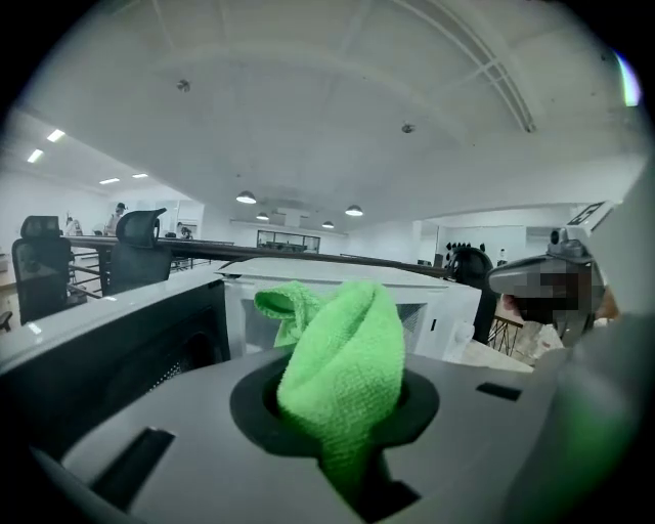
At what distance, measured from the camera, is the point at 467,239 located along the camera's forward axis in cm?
375.8

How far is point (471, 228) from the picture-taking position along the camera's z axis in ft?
11.83

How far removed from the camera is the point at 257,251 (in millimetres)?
733

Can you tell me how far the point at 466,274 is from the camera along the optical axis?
593 mm

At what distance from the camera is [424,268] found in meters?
1.03

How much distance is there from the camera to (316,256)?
815 mm

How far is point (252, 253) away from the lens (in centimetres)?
72.1
